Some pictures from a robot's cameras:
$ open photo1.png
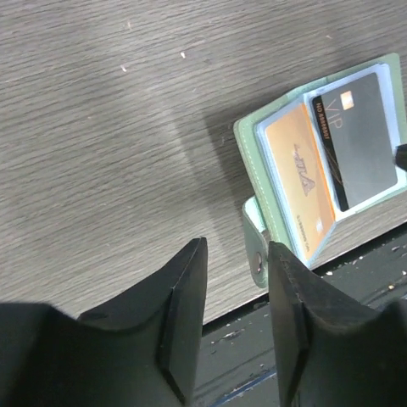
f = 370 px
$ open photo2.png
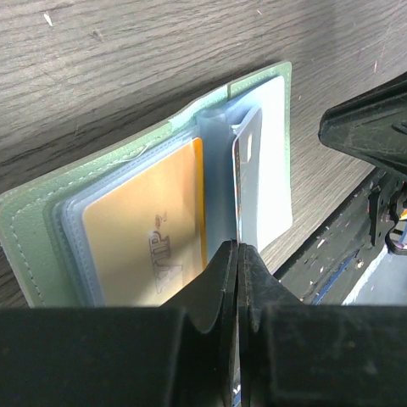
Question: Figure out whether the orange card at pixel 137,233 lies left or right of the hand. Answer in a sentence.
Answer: Pretty sure it's left.

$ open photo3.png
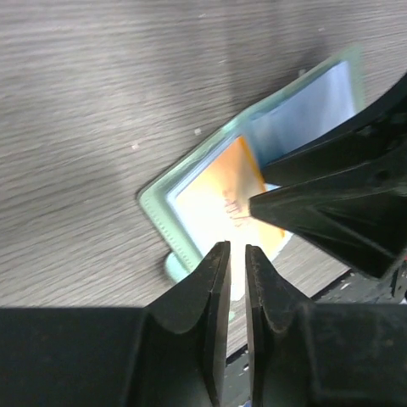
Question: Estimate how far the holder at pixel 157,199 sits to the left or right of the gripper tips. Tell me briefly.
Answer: 4.0 cm to the left, approximately.

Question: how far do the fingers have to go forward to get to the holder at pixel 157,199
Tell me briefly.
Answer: Still 3.9 cm.

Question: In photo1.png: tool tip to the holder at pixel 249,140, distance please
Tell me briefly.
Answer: Close to 6.6 cm.

